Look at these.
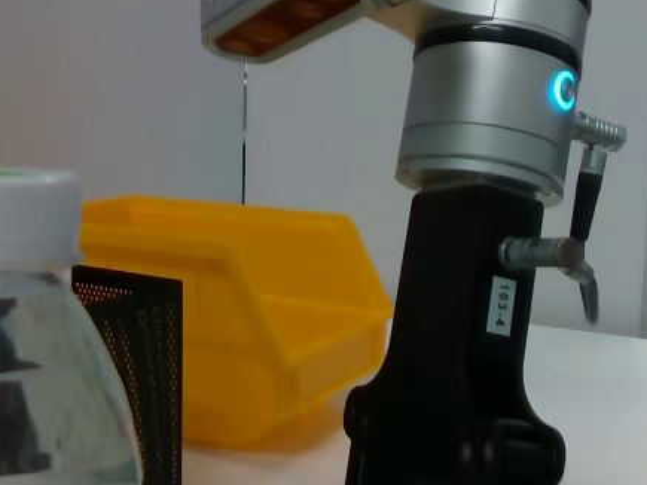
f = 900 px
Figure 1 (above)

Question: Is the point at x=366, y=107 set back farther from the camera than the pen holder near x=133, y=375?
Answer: yes

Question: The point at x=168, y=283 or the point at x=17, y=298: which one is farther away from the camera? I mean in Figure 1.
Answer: the point at x=168, y=283

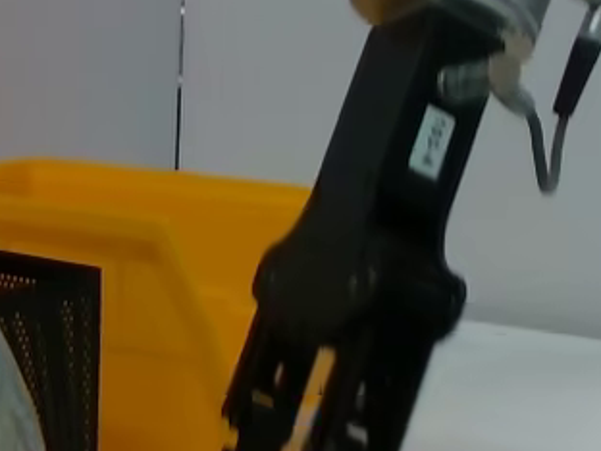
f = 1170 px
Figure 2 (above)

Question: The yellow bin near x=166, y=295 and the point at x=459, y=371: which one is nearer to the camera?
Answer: the yellow bin near x=166, y=295

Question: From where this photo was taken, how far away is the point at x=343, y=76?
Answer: 897 mm

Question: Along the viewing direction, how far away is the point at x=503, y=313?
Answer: 873 mm

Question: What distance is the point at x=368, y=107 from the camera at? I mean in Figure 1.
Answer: 891 mm

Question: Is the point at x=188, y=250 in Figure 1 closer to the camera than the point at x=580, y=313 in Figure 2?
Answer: yes

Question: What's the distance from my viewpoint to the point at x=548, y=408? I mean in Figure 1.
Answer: 594 mm

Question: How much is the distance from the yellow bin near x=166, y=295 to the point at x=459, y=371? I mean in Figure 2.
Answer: 289 mm

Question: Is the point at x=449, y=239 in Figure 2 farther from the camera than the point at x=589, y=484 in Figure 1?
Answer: yes

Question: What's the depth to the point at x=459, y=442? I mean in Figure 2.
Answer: 593 mm

